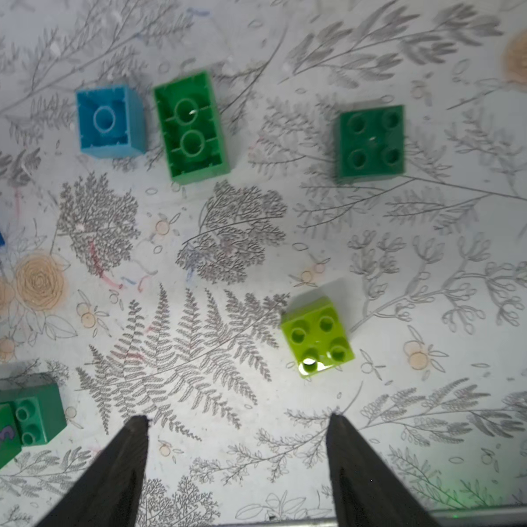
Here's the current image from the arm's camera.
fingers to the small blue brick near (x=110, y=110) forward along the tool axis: 5 in.
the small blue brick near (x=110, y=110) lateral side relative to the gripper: Left.
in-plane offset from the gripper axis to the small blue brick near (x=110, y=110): 3 in left, 3 in up.
